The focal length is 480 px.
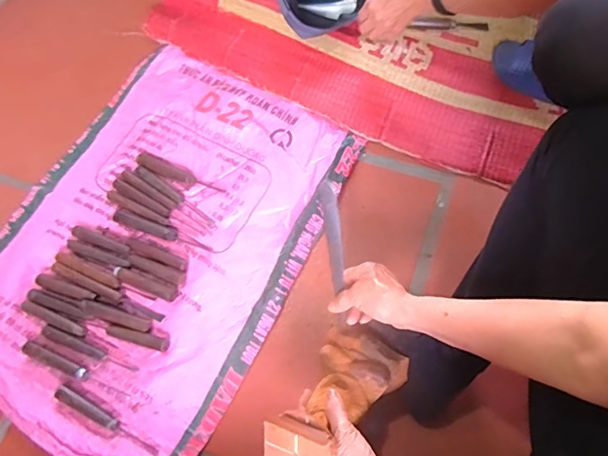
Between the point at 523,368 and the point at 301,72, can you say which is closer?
the point at 523,368

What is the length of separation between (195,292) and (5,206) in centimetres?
50.7

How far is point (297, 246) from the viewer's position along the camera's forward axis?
748 mm

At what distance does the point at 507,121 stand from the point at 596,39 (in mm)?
353

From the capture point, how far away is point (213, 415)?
69.7 cm

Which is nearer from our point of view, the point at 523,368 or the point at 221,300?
the point at 523,368

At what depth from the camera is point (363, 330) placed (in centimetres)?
64.6

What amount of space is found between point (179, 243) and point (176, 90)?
11.75 inches

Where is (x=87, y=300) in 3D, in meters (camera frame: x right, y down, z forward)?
(-0.332, 0.112, 0.784)

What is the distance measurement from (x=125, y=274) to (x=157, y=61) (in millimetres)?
413

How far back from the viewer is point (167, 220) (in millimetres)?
812

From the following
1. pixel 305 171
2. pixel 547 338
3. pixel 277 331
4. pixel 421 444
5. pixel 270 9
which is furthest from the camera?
pixel 270 9

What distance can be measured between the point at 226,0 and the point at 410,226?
0.57 meters

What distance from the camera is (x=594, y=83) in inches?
17.35

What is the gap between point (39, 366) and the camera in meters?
0.76

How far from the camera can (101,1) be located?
1.12 meters

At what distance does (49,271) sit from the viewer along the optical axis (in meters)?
0.81

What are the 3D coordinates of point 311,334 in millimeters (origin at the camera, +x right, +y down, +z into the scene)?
(15, 158, 719)

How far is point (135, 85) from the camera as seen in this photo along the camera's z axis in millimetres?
923

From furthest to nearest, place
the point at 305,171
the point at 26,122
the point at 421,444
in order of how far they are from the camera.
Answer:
the point at 26,122, the point at 305,171, the point at 421,444

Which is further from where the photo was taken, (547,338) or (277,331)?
(277,331)

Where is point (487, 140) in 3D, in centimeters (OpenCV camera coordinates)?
(30.5, -14.6, 76.2)

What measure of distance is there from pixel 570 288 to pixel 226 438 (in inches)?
19.53
